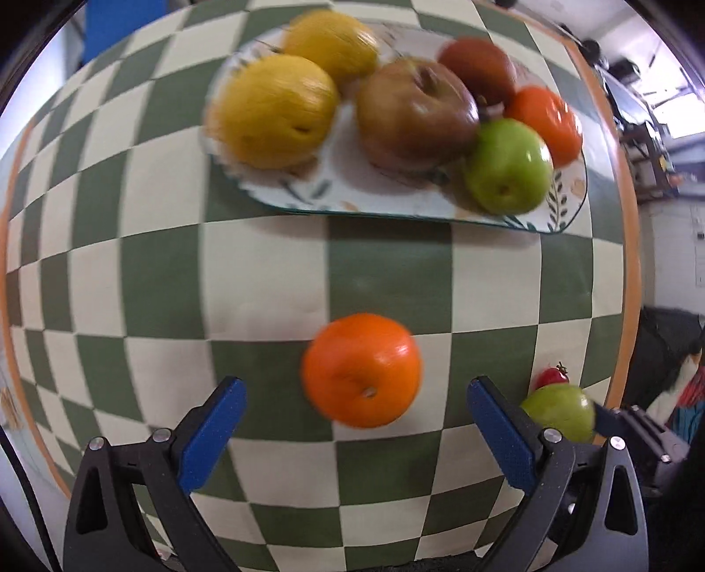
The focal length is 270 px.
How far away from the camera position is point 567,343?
17.2cm

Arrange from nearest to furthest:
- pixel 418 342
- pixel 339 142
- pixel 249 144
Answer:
pixel 249 144 → pixel 339 142 → pixel 418 342

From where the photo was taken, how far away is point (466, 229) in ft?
0.508

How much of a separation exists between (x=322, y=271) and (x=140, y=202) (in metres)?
0.140

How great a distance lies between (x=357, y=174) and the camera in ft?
0.452

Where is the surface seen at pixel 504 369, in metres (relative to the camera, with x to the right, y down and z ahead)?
(0.106, 0.050, 0.167)

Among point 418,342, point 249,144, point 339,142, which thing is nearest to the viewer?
point 249,144

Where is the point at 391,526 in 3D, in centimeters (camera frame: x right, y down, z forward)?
(3.3, 20.2, 17.5)

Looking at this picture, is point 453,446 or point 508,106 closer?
point 508,106

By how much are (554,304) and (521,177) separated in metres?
0.120

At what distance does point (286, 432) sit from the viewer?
15.8 cm

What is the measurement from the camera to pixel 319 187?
5.34 inches

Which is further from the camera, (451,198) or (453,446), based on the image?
(453,446)

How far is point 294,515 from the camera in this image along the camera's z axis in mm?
166

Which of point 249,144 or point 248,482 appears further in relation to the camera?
point 248,482

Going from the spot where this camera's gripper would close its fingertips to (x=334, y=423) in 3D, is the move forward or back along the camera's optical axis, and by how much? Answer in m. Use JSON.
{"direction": "forward", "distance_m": 0.029}

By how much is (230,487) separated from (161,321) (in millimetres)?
138

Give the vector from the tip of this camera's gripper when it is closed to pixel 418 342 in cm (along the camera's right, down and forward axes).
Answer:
(3.9, -0.8, 2.9)

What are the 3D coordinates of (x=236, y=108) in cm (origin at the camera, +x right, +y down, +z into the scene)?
(-4.7, -7.6, 8.0)

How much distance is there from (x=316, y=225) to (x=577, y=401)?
0.653 feet

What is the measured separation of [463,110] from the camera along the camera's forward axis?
0.090 metres

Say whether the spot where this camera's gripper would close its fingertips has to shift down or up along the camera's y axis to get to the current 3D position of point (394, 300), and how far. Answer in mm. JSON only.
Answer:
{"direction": "up", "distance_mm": 34}

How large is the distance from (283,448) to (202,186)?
17.8 centimetres

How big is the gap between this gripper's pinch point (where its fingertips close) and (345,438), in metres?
0.065

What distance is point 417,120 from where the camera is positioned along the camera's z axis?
86 mm

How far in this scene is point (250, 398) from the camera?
154mm

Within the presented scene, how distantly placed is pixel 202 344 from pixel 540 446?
0.176 meters
